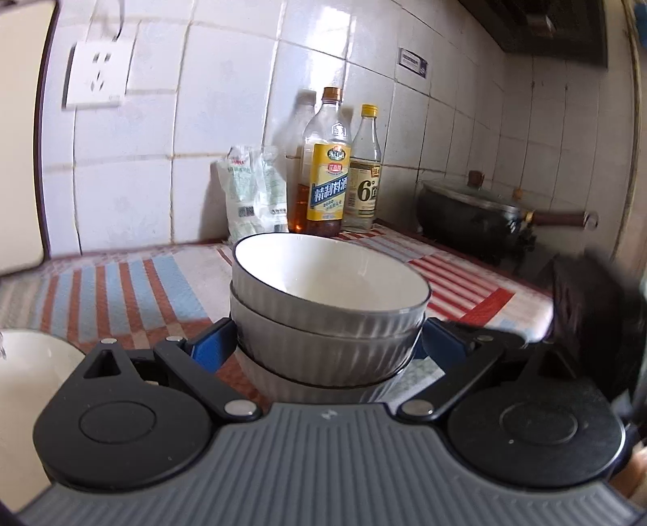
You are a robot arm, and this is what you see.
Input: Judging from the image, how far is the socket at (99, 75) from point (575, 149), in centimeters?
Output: About 136.6 centimetres.
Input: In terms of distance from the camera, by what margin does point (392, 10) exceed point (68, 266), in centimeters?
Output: About 18.9 centimetres.
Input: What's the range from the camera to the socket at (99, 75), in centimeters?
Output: About 24.7 centimetres.
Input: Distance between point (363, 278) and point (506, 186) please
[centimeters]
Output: About 117.9 centimetres.
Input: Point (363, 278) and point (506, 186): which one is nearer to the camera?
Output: Point (363, 278).
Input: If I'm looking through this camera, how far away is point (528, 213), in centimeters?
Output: About 49.0 centimetres.
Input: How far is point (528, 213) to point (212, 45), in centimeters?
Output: About 62.6 centimetres.
